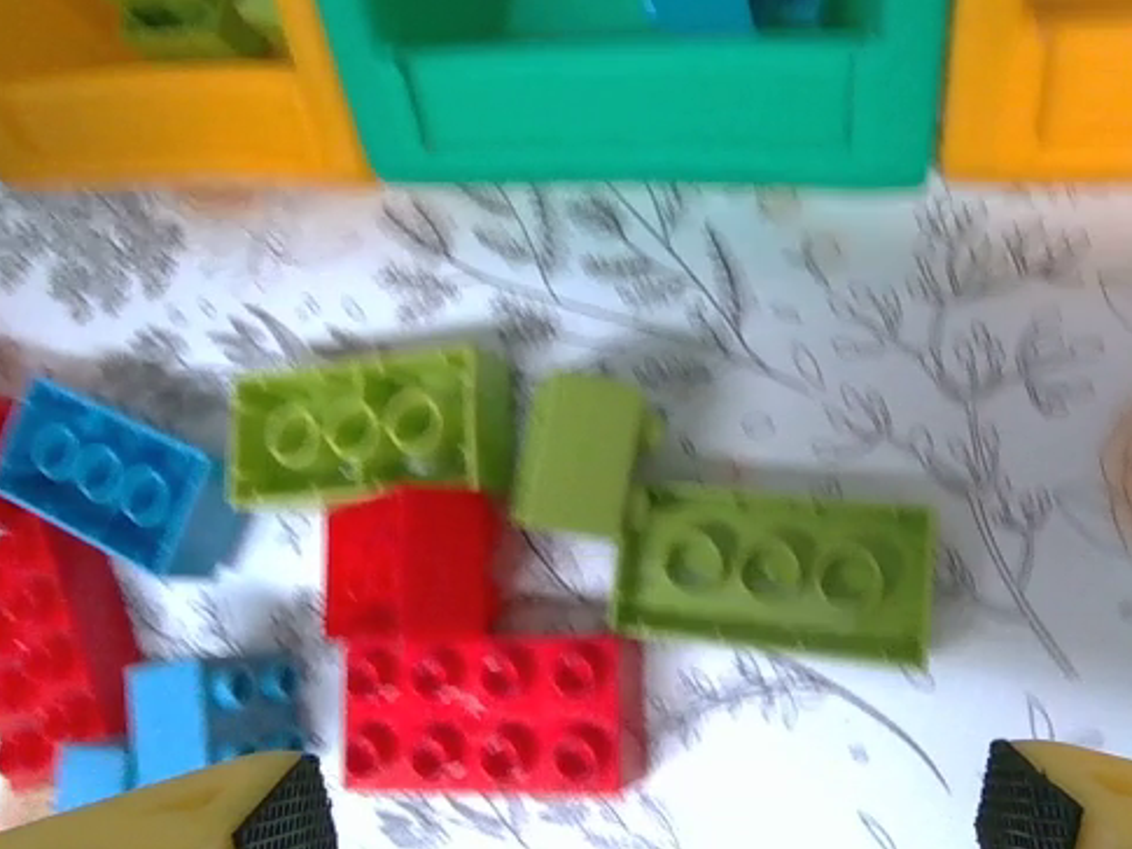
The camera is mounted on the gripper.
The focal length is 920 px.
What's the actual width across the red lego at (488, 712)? approx. 0.030 m
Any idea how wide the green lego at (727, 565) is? approx. 0.030 m
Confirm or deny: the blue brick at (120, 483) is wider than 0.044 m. nope
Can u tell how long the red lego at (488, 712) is approx. 0.064 m
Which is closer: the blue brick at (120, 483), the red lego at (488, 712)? the red lego
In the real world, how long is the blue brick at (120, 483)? approx. 0.068 m
